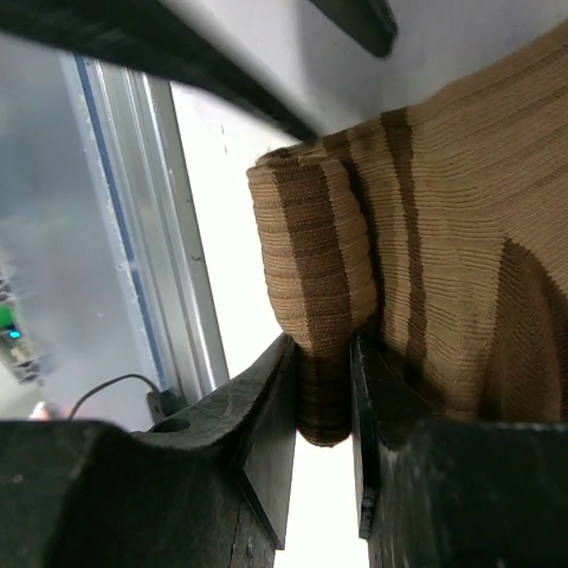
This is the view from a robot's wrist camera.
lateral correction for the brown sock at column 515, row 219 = Right 4.1 centimetres.
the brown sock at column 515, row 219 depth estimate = 9.6 centimetres.
